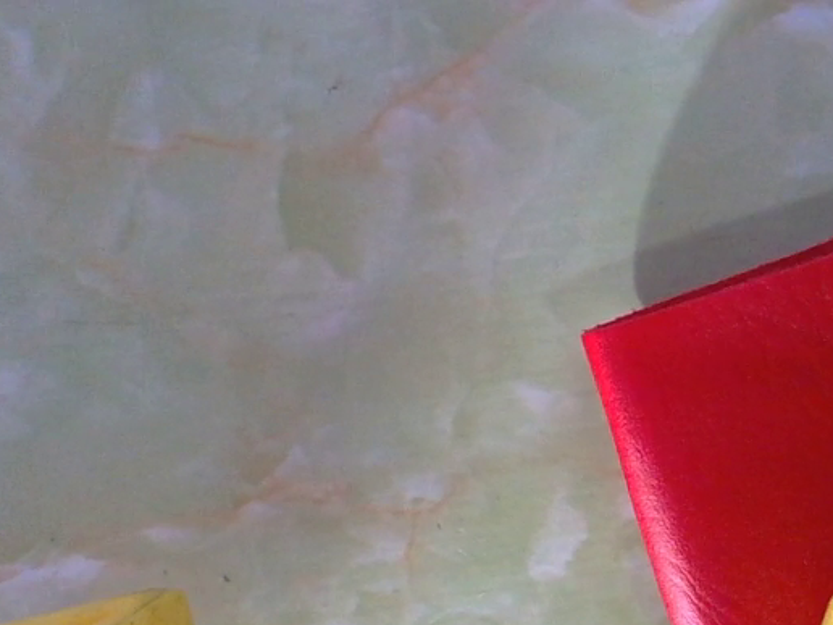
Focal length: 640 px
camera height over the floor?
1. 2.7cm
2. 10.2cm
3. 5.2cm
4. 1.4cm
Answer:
2. 10.2cm
